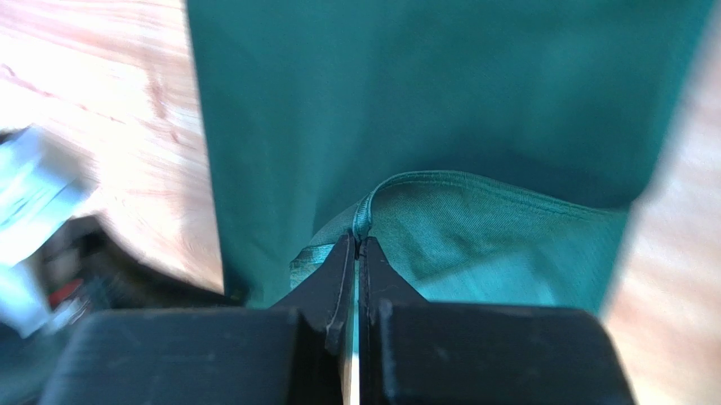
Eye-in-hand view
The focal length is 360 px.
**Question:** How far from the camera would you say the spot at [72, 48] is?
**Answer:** 29.6cm.

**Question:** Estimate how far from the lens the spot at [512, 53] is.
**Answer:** 15.9cm.

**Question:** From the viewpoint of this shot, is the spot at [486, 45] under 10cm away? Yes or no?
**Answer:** No.

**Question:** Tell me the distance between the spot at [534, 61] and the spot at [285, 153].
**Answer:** 14.9cm.

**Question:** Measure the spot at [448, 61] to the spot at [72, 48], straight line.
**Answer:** 31.0cm.

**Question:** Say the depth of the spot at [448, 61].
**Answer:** 17.1cm.

